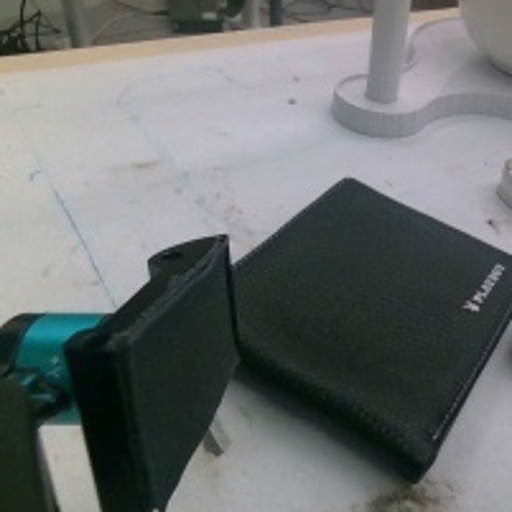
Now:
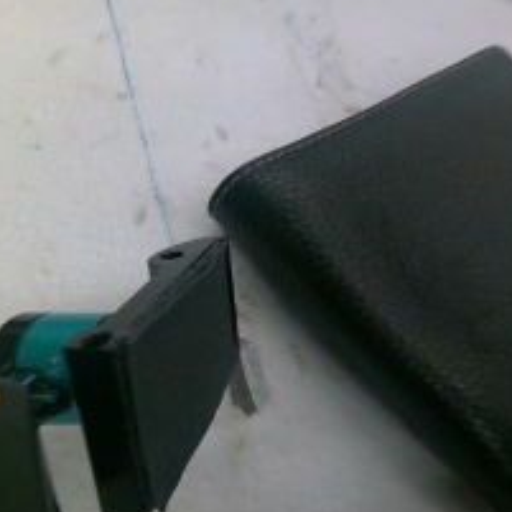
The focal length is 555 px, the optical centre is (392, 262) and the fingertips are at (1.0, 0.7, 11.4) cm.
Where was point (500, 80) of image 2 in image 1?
[354, 198]
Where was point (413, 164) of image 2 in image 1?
[298, 272]
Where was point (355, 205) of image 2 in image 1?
[259, 306]
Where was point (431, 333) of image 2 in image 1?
[321, 368]
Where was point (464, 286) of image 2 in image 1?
[343, 336]
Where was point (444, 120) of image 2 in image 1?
[316, 239]
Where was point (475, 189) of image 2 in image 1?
[344, 277]
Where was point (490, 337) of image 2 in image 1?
[364, 362]
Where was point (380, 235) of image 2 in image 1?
[280, 320]
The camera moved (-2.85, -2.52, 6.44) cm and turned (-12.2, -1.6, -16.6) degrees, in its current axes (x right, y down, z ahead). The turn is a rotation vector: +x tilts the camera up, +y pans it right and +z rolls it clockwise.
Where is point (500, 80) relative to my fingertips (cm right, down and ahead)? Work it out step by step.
In image 1: (354, 198)
Lens distortion: small
Without the rotation = (354, 198) rotated by (12.2, 1.6, 16.6) degrees = (406, 69)
Shift in x = 406 - 500 = -94 px
Pixels from centre = 406 - 392 = 14 px
Depth = (focal length · move right - pixels from centre · move ahead) / shift = (555 · (-2.85) - 14 · 6.44) / (-94) = (-1581.75 - 90.16) / (-94) = -1671.91 / (-94) = 17.8 cm
Right of the camera = (x - centre x) · depth / focal length = (500 - 392) · 17.8 / 555 = 3.5 cm
Down from the camera = (y - centre y) · depth / focal length = (80 - 262) · 17.8 / 555 = -5.8 cm
Offset = (right, down, depth) - fingertips = (3.5, -5.8, 17.8) - (1.0, 0.7, 11.4) = (2.5, -6.5, 6.4) cm
Between the fingers? no
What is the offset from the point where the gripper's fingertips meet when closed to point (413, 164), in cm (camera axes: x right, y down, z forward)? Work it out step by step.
In image 1: (298, 272)
Lens distortion: small
Without the rotation = (298, 272) rotated by (12.2, 1.6, 16.6) degrees = (330, 128)
Shift in x = 330 - 413 = -83 px
Pixels from centre = 330 - 392 = -62 px
Depth = (focal length · move right - pixels from centre · move ahead) / shift = (555 · (-2.85) - (-62) · 6.44) / (-83) = (-1581.75 - (-399.28)) / (-83) = -1182.47 / (-83) = 14.2 cm
Right of the camera = (x - centre x) · depth / focal length = (413 - 392) · 14.2 / 555 = 0.5 cm
Down from the camera = (y - centre y) · depth / focal length = (164 - 262) · 14.2 / 555 = -2.5 cm
Offset = (right, down, depth) - fingertips = (0.5, -2.5, 14.2) - (1.0, 0.7, 11.4) = (-0.5, -3.2, 2.8) cm
Between the fingers? no
